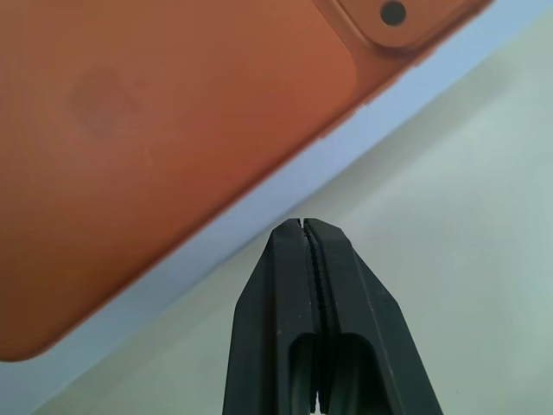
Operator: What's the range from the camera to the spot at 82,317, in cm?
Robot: 9.2
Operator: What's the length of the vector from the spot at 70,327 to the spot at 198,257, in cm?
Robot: 4.1
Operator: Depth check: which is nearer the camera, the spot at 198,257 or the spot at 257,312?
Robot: spot at 257,312
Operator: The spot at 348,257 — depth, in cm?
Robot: 7.4
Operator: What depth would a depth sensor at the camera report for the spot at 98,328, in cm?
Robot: 8.7
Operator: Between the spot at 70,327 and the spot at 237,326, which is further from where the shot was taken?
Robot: spot at 70,327
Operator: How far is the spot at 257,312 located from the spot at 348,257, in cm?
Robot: 2.3
